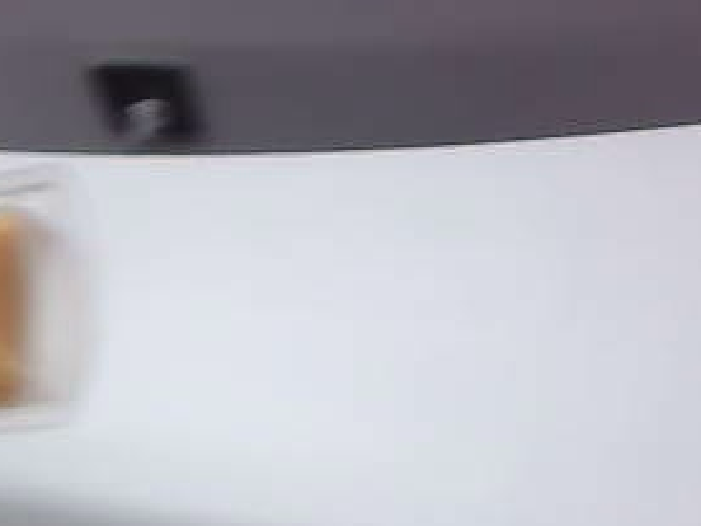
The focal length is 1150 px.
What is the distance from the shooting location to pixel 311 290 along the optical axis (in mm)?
499

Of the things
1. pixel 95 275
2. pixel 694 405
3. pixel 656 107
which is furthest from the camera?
pixel 656 107

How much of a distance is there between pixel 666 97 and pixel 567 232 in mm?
466

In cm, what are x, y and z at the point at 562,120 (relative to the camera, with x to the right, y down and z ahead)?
(16.7, -11.2, 96.2)

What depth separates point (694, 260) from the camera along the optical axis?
1.589 ft

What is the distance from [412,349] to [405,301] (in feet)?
0.081

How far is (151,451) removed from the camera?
46.1cm

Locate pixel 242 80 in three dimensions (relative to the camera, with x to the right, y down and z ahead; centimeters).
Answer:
(-9.1, -15.4, 98.1)

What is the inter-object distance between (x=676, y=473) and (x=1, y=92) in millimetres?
786

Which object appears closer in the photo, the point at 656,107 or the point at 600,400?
the point at 600,400

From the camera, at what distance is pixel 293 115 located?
100.6 centimetres

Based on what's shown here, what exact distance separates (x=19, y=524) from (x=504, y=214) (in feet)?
0.795

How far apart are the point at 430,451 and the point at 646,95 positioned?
21.87 inches

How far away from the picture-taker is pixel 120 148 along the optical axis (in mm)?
1079

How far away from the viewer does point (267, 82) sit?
979mm

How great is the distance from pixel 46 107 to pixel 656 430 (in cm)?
75.2

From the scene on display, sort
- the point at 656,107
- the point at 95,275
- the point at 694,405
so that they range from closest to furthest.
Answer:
the point at 694,405 < the point at 95,275 < the point at 656,107

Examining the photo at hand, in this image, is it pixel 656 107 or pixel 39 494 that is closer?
pixel 39 494

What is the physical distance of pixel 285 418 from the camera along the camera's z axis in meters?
0.463

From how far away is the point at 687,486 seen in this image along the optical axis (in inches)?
16.79

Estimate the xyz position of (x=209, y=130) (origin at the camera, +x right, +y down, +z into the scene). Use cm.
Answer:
(-12.7, -11.9, 104.0)

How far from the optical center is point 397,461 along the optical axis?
445 mm

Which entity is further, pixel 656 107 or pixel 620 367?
pixel 656 107
